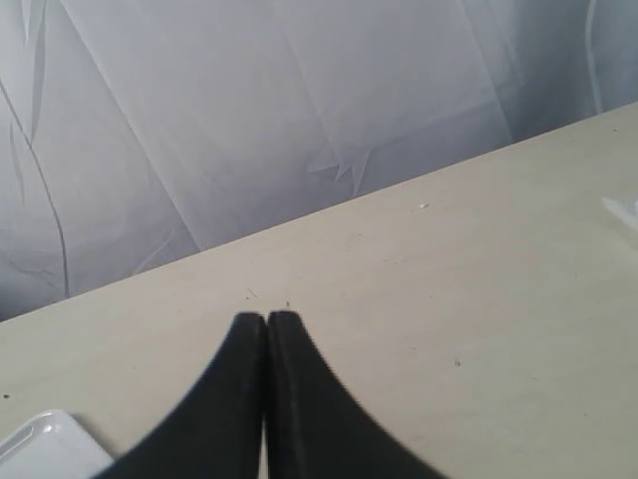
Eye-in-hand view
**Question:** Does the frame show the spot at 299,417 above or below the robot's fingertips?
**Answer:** below

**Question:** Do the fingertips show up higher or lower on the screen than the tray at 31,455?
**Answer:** higher

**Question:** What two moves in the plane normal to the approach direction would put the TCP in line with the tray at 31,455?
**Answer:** 19.5 centimeters to the left; 29.1 centimeters down

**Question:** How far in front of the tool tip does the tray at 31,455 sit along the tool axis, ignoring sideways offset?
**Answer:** 27.1 centimeters

